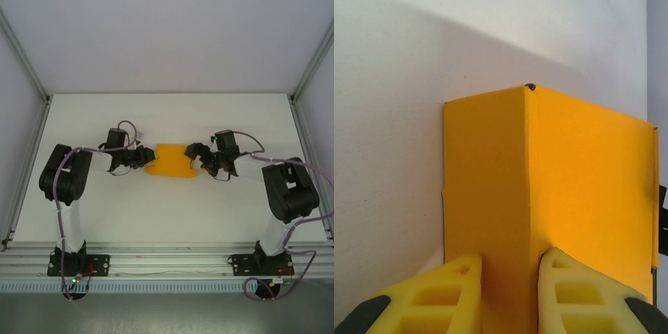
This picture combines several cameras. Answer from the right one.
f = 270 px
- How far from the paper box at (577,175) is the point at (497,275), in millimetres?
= 52
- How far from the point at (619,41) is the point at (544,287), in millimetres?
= 375
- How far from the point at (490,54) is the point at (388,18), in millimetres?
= 53
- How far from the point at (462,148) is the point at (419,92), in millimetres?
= 25
